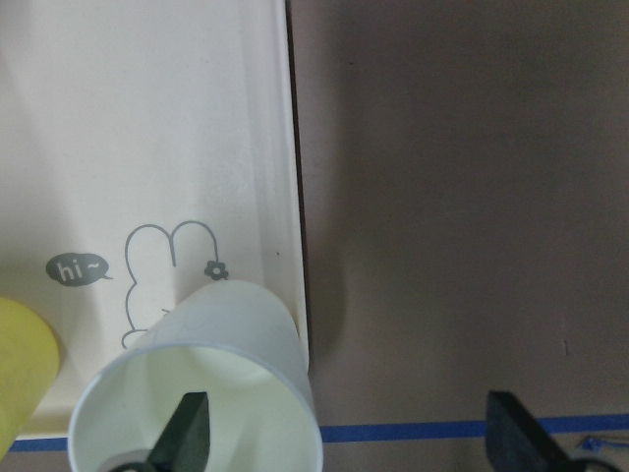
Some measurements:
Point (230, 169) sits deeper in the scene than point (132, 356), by 63 mm.
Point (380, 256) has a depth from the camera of 213 mm.
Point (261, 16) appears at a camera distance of 182 mm.
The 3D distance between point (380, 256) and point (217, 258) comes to 75 mm.
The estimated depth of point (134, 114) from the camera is 192 mm.
